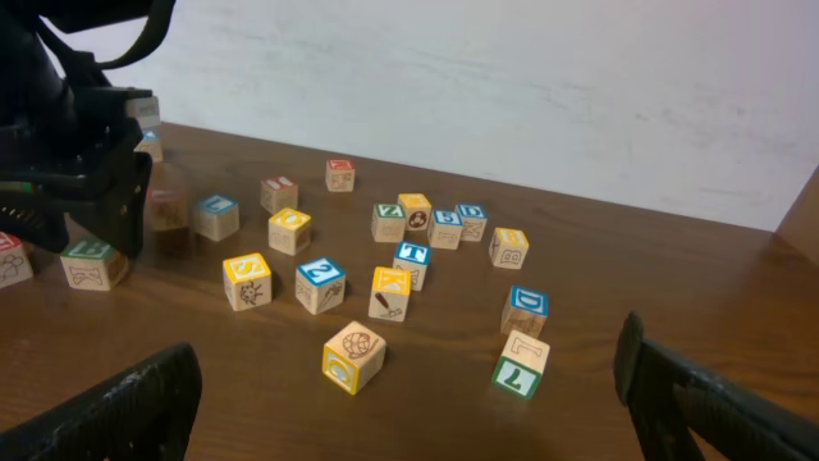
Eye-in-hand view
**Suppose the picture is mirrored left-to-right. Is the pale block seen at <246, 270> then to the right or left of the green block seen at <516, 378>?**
Right.

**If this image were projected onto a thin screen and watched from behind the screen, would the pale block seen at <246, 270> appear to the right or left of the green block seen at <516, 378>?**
Right.

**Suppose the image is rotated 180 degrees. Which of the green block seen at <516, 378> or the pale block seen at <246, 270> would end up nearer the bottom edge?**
The pale block.

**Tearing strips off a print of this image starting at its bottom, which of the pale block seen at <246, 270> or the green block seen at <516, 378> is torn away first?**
The green block.

